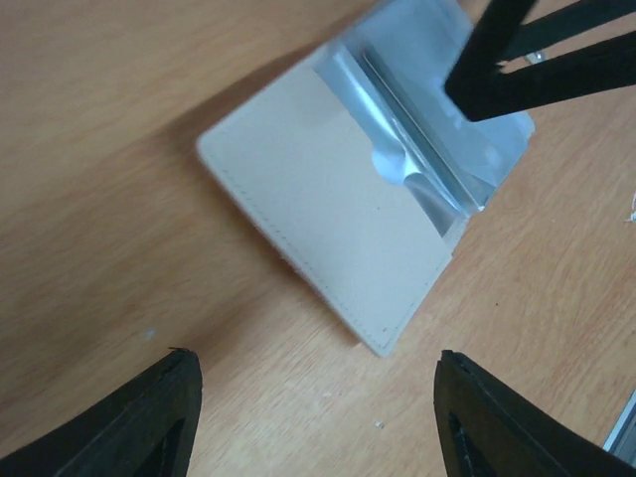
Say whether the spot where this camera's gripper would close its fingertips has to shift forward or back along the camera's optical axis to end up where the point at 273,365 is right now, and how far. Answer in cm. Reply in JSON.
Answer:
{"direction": "forward", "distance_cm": 5.0}

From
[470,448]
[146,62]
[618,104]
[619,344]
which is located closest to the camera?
[470,448]

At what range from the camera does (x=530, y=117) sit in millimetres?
209

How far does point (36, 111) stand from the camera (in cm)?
12.3

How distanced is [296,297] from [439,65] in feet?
0.403

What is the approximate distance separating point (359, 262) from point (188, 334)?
67 mm

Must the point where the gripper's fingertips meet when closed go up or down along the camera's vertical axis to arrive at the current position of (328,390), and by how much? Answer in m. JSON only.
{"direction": "down", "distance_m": 0.027}

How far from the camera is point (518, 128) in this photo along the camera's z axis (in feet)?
0.647

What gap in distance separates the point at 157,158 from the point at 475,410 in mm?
123

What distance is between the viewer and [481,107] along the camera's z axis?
11.2 centimetres

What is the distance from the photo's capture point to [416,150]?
168mm

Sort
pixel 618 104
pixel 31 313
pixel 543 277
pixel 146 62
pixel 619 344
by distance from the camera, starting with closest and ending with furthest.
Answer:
pixel 31 313 → pixel 146 62 → pixel 543 277 → pixel 619 344 → pixel 618 104

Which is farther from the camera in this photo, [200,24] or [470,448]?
[200,24]

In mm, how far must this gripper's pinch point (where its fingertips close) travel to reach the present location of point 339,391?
66

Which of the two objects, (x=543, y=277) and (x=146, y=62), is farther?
(x=543, y=277)

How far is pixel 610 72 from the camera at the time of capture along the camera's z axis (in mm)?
90

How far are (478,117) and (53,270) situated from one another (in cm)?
13.9

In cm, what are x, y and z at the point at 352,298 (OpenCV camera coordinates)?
(1.4, 2.4, 14.6)

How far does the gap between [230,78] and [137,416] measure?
0.125 m

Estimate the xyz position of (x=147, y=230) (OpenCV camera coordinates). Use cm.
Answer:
(-5.7, -0.2, 13.3)

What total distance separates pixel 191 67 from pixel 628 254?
0.271 metres

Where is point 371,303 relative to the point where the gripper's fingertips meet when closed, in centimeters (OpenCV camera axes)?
(2.1, -0.8, 5.4)

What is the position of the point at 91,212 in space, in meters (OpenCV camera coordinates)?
(-0.073, -0.008, 0.127)

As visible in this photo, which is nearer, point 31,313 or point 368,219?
point 31,313

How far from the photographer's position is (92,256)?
0.126m

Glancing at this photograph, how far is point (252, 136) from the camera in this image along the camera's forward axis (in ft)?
0.429

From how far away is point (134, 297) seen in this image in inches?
5.09
